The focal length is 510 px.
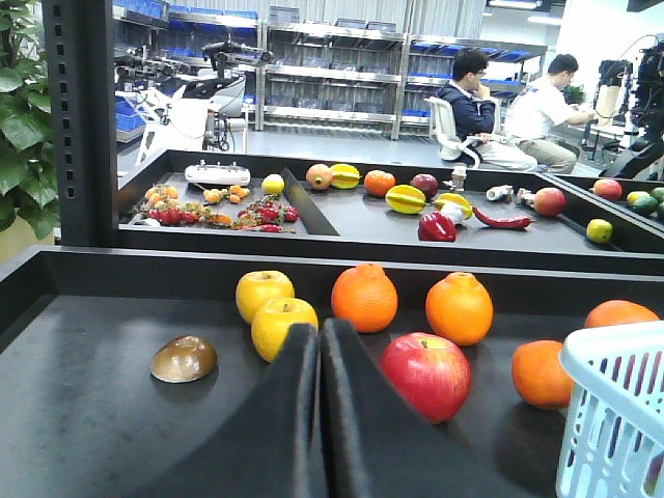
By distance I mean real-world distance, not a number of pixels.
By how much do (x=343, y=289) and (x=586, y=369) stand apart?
0.363 m

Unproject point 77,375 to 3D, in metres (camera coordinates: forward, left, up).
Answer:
(0.563, 0.272, -0.160)

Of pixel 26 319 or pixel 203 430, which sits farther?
pixel 26 319

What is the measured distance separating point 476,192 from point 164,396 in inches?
50.22

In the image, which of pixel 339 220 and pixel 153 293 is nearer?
pixel 153 293

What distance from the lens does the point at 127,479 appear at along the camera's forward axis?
43.5 cm

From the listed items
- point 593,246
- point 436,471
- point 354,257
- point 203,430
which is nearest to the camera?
point 436,471

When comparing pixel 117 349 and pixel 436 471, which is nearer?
pixel 436 471

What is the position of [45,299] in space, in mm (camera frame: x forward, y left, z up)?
(713, 389, -97)

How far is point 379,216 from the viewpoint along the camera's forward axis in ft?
4.213

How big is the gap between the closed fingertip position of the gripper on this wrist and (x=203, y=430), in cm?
43.2

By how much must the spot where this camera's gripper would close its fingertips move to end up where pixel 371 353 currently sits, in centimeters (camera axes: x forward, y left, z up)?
(56.2, -6.3, -13.6)

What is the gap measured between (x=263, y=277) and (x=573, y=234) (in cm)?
89.8

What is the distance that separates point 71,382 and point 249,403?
55.3 centimetres

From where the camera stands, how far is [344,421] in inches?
3.04

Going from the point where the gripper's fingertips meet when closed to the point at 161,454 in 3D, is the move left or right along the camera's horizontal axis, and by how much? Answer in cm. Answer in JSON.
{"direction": "left", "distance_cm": 14.8}

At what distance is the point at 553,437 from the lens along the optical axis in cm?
54.7

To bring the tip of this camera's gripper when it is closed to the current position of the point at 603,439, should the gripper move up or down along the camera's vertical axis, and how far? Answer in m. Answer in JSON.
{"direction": "down", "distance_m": 0.128}

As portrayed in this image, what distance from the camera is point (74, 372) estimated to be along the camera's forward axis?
0.567 meters

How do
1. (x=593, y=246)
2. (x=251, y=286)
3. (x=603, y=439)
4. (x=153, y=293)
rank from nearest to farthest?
(x=603, y=439)
(x=251, y=286)
(x=153, y=293)
(x=593, y=246)

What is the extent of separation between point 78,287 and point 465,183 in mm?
1188

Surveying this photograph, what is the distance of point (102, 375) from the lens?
22.37 inches

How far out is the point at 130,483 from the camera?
0.431 m

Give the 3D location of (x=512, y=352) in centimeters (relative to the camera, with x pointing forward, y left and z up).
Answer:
(71.7, -26.1, -17.2)

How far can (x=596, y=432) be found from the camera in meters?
0.395

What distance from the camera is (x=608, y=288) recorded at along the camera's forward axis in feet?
2.715
